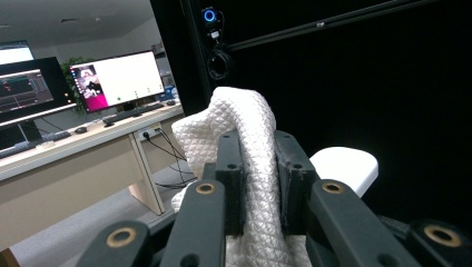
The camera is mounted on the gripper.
(1) Which border of the frame, left or right, lies nearest the monitor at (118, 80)?
Solution: left
(2) Would the right arm have the shorter reach to the monitor, if arms stood at the photo's left and right edges?
Solution: no
